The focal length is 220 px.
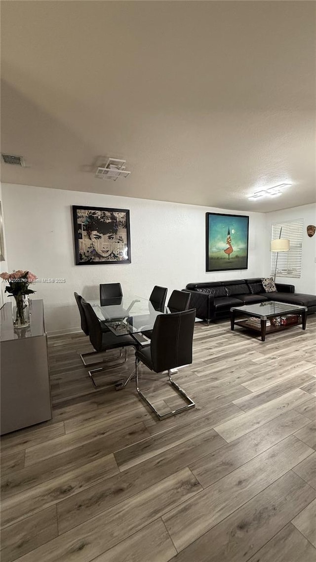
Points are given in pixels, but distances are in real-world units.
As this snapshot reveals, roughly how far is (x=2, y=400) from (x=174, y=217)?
4.39 meters

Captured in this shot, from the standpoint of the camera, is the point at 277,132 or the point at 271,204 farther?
the point at 271,204

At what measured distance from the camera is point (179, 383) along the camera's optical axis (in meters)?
2.55

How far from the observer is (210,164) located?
9.89 feet

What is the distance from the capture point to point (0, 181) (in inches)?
136

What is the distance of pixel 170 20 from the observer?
1.18 meters

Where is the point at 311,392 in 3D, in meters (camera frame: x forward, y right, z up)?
(2.33, 1.59, -1.16)

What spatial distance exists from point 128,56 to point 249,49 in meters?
0.74

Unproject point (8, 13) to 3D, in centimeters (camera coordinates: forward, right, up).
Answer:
(112, -75, 134)

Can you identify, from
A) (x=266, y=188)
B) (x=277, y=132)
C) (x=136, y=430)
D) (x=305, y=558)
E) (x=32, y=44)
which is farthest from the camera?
(x=266, y=188)

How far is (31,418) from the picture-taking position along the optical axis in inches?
75.5

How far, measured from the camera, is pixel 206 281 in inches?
226

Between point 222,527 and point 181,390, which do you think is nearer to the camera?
point 222,527

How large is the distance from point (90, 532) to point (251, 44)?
2864mm

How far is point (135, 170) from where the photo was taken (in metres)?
3.14

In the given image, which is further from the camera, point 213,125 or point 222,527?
point 213,125

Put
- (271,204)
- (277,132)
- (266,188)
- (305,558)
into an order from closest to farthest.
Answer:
(305,558) → (277,132) → (266,188) → (271,204)

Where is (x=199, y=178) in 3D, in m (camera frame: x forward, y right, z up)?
(3.50, 0.64, 1.61)

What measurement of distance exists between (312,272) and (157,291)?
4.23 m

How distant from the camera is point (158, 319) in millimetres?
1932

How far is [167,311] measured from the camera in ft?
10.3

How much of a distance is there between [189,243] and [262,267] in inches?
112

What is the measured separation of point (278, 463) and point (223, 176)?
3454mm
